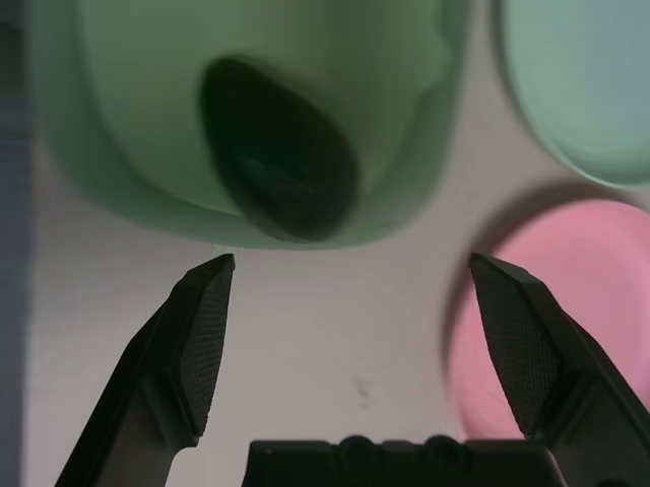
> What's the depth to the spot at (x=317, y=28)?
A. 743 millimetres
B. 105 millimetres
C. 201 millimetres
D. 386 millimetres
C
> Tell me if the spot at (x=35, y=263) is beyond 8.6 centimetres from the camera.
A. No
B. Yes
B
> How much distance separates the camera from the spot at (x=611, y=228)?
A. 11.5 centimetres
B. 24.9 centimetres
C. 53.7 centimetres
B
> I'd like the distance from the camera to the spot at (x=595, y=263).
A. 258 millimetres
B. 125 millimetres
A
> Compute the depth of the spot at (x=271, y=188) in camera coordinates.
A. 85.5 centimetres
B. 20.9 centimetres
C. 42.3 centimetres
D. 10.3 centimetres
B
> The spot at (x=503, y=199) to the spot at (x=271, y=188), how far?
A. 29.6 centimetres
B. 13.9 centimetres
B
